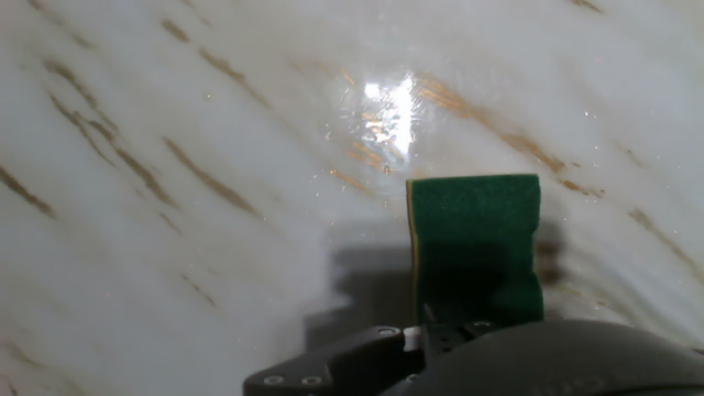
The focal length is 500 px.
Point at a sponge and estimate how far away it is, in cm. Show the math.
Pixel: (473, 213)
Opposite edges: (412, 254), (532, 249)
Apparent size = √((532 - 412)² + (254 - 249)²) = 120 px
Real size ≈ 6.5 cm
Distance = focal length · real size / apparent size = 500 · 6.5 / 120 = 27.1 cm
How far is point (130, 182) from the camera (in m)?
0.309
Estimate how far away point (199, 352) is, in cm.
31.1
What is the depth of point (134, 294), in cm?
31.1
